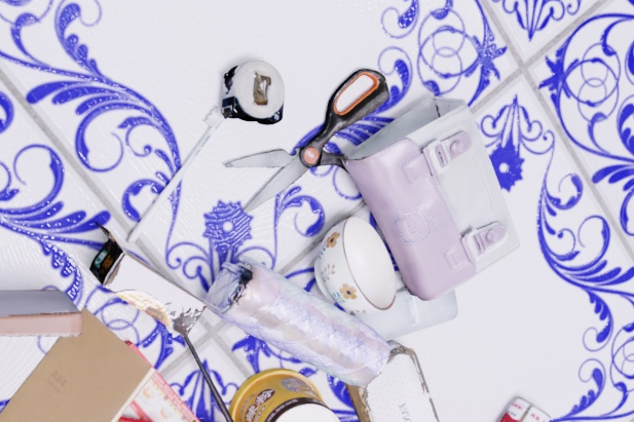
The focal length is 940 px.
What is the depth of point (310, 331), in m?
1.007
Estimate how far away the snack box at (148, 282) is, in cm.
99.0
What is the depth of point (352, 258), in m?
1.054
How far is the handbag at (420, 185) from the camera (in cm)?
108.5
